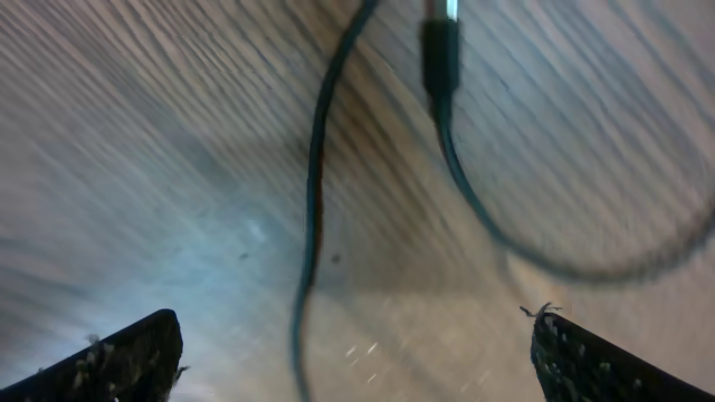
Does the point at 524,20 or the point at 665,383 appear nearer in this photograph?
the point at 665,383

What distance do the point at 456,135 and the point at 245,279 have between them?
0.109 m

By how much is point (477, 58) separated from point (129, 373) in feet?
0.449

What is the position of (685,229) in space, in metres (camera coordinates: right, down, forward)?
(0.139, 0.012, 0.153)

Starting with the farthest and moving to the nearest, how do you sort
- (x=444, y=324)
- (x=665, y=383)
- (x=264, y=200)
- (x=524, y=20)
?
(x=444, y=324) → (x=264, y=200) → (x=524, y=20) → (x=665, y=383)

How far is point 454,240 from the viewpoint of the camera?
15.4 centimetres

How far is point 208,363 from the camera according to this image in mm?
178

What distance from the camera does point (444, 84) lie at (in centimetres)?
13.2

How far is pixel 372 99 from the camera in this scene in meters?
0.134

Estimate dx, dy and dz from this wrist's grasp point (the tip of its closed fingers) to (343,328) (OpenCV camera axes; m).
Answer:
(-0.006, 0.026, 0.075)

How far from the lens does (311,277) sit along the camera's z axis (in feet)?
0.527

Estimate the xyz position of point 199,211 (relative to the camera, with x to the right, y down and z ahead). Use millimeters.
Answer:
(-66, 4, 150)

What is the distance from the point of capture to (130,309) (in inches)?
6.58

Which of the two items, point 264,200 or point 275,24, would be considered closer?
point 275,24

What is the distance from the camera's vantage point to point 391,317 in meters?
0.168

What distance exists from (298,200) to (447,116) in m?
0.067

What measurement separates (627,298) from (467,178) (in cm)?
9.8

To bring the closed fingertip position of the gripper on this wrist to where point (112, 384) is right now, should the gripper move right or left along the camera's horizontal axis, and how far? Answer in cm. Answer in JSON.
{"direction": "left", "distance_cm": 4.7}

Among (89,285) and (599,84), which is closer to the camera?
(599,84)

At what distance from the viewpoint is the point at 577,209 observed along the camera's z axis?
149 mm

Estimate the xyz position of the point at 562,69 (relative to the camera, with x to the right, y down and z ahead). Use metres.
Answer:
(0.074, -0.048, 0.131)

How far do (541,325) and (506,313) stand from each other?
83 millimetres

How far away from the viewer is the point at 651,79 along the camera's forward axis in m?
0.132

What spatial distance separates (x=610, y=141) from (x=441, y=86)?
70mm

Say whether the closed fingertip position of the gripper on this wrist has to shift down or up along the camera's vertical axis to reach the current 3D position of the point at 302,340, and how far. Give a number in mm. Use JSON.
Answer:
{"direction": "down", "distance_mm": 32}

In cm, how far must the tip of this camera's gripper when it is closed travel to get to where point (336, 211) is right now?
6.3

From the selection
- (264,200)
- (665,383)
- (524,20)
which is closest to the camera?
(665,383)
